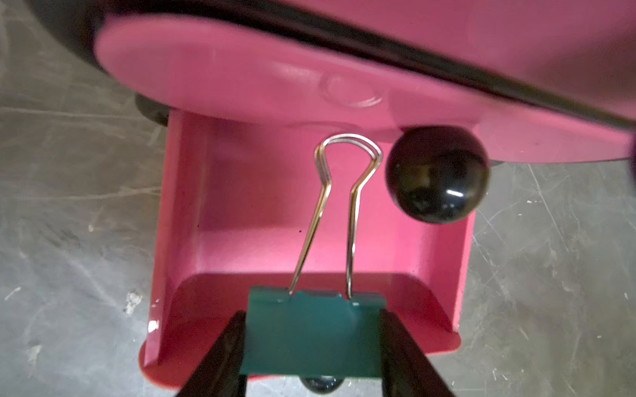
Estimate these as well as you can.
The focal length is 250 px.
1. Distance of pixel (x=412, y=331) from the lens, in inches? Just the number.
6
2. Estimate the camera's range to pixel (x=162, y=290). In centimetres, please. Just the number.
10
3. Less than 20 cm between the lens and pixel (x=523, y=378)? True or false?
False
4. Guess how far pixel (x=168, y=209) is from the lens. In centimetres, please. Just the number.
10
